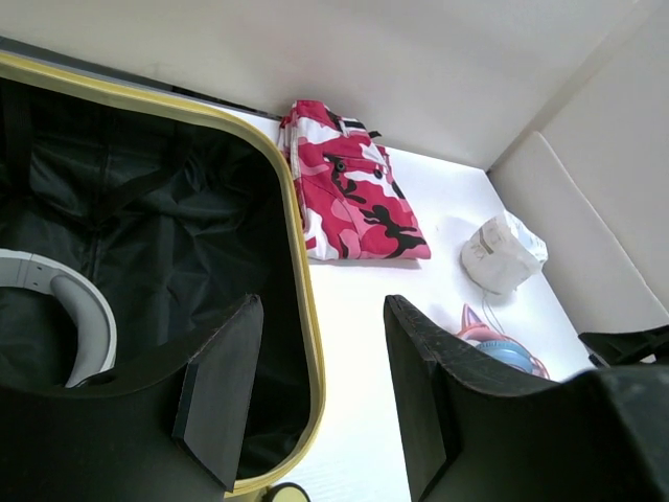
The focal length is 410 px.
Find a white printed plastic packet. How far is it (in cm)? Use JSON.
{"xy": [503, 255], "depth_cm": 69.8}
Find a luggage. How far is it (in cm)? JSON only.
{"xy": [150, 190], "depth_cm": 48.0}
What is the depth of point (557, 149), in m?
0.920
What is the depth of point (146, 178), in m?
0.481
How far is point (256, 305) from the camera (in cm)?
14.4
